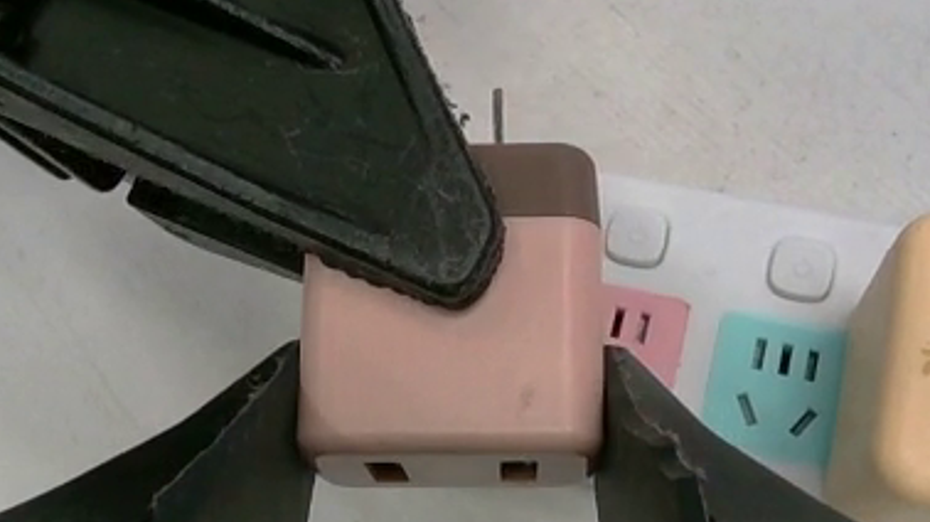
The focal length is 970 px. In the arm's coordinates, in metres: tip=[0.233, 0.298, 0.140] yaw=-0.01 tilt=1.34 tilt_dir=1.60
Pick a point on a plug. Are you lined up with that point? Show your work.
Plug: at (417, 395)
Where the gripper would land if lowered straight down: (457, 370)
Error right in the image ≈ -0.001 m
Error up in the image ≈ -0.010 m
Image right, in the arm's axes = (cos(yaw), sin(yaw)) = (cos(-0.01), sin(-0.01)) = (1.000, -0.010)
Image up, in the arm's axes = (-sin(yaw), cos(yaw)) = (0.010, 1.000)
Move = error right * image right + error up * image up = -0.001 * (1.000, -0.010) + (-0.010) * (0.010, 1.000) = (-0.001, -0.010) m
Target = tip + move = (0.233, 0.298) + (-0.001, -0.010) = (0.232, 0.288) m
Distance to move = sqrt((-0.001)^2 + (-0.010)^2) = 0.010 m
Lined up (within 0.02 m)? 0.010 < 0.02, so yes
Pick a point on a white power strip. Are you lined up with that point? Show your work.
White power strip: at (702, 247)
Where the gripper would land if lowered straight down: (457, 370)
Error right in the image ≈ 0.045 m
Error up in the image ≈ 0.062 m
Image right, in the arm's axes = (cos(yaw), sin(yaw)) = (cos(-0.01), sin(-0.01)) = (1.000, -0.010)
Image up, in the arm's axes = (-sin(yaw), cos(yaw)) = (0.010, 1.000)
Move = error right * image right + error up * image up = 0.045 * (1.000, -0.010) + 0.062 * (0.010, 1.000) = (0.046, 0.062) m
Target = tip + move = (0.233, 0.298) + (0.046, 0.062) = (0.279, 0.360) m
Distance to move = sqrt(0.046^2 + 0.062^2) = 0.077 m
Lined up (within 0.02 m)? 0.077 >= 0.02, so no
